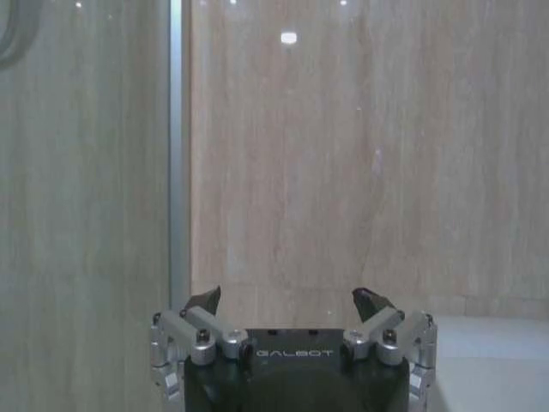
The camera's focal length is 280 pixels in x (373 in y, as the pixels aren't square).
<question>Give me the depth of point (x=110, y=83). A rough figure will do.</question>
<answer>Depth: 21 inches.</answer>
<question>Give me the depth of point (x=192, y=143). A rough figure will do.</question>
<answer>Depth: 21 inches.</answer>
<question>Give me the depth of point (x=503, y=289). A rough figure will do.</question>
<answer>Depth: 20 inches.</answer>
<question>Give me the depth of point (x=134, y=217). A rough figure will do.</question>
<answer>Depth: 21 inches.</answer>
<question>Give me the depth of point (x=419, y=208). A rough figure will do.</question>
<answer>Depth: 21 inches.</answer>
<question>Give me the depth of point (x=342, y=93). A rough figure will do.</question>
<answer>Depth: 21 inches.</answer>
